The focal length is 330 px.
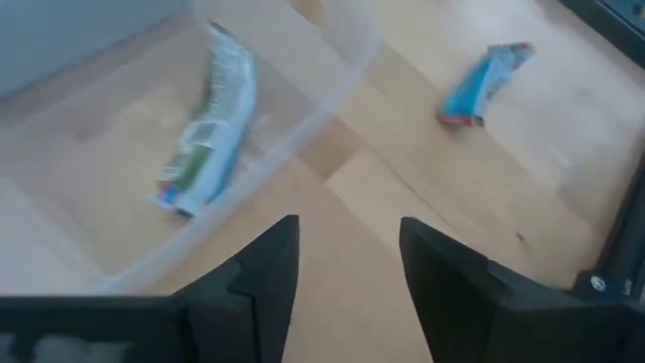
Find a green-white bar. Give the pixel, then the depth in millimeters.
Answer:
[207, 120], 187 millimeters

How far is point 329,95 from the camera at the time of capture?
24.7 centimetres

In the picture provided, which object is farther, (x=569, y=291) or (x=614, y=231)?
(x=614, y=231)

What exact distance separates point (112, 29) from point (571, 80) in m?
0.403

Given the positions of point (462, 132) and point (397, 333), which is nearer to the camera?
point (397, 333)

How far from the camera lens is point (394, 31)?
0.956ft

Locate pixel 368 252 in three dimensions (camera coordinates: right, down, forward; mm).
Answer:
(29, 45, 207)

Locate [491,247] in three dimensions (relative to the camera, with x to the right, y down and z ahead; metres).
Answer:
(0.119, 0.046, 0.228)

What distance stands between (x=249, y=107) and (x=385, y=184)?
0.343 ft

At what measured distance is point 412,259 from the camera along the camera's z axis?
95mm

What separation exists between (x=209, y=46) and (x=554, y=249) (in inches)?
11.68

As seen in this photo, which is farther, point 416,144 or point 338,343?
point 416,144

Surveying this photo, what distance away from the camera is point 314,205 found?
0.691 ft

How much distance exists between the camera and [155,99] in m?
0.214

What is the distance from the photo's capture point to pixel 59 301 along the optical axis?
34 mm

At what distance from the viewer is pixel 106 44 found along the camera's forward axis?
0.214 meters

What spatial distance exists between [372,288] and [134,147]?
0.555 ft

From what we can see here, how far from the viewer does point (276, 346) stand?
7.5 centimetres
